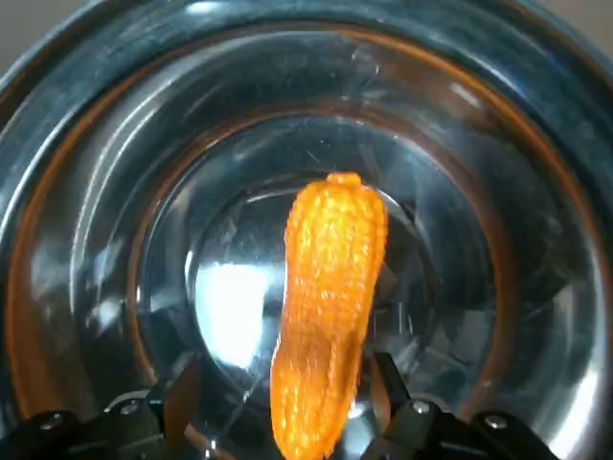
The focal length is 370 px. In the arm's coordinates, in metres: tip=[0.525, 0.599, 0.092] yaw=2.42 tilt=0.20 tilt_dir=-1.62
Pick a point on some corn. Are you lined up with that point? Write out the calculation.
Corn: at (330, 298)
Spot straight below the gripper: (291, 354)
Offset right in the image ~ 0.018 m
Offset up in the image ~ 0.025 m
Image right, in the arm's axes = (cos(yaw), sin(yaw)) = (cos(2.42), sin(2.42)) = (-0.751, 0.661)
Image up, in the arm's axes = (-sin(yaw), cos(yaw)) = (-0.661, -0.751)
Move = offset right * image right + offset up * image up = 0.018 * (-0.751, 0.661) + 0.025 * (-0.661, -0.751) = (-0.030, -0.007) m
Target = tip + move = (0.525, 0.599) + (-0.030, -0.007) = (0.495, 0.592) m
Length of the move = sqrt((-0.030)**2 + (-0.007)**2) = 0.031 m
Lined up (within 0.02 m)? 0.031 >= 0.02, so no
